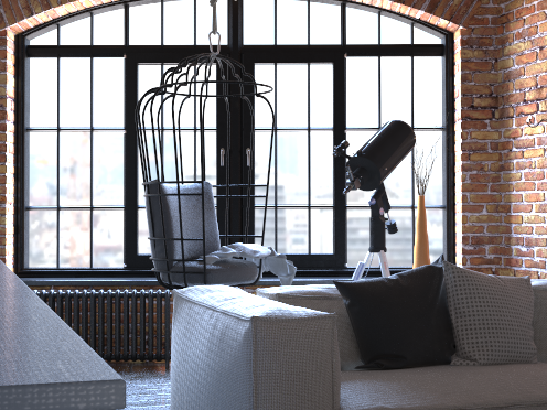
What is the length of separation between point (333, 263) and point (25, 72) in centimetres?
240

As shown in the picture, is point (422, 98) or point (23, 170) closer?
point (23, 170)

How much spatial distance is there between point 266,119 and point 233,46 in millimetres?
37814

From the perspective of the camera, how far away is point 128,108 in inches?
254

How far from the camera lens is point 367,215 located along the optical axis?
144 ft

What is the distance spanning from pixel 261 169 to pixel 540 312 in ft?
132

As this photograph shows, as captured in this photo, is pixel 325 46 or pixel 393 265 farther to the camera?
pixel 393 265

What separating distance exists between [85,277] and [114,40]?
126ft

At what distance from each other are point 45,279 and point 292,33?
38.9 m

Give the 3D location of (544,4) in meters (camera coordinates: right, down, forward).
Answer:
(1.59, -1.18, 5.74)

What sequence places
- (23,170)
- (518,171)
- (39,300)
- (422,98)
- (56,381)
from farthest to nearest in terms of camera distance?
(422,98) → (23,170) → (518,171) → (39,300) → (56,381)

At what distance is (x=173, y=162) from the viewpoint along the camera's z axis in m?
43.9

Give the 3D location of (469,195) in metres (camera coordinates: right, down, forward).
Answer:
(1.24, -0.06, 6.23)

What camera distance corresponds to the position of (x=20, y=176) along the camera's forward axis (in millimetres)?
6398

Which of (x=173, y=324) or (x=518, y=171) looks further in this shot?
(x=518, y=171)

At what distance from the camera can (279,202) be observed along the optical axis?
4412 cm

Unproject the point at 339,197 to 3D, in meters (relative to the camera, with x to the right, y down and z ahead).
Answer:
(0.43, -0.05, 6.47)

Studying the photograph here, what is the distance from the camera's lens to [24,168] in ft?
21.1

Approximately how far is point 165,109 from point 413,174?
125ft

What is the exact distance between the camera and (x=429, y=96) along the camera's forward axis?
143 ft

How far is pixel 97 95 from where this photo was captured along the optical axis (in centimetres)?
4352

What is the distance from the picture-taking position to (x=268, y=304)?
296 centimetres

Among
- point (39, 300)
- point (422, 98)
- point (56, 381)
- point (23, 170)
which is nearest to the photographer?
point (56, 381)
